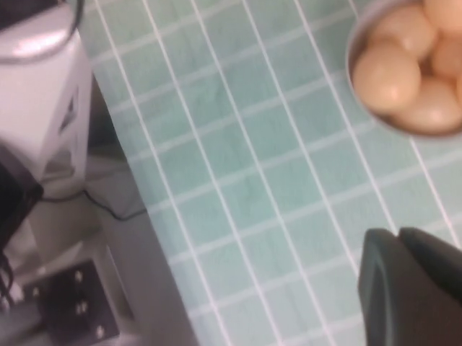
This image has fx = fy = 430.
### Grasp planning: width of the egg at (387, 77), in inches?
To grasp the egg at (387, 77), the gripper must open about 2.0 in.

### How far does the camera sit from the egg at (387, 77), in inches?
The range from the camera to the egg at (387, 77) is 12.2 in.

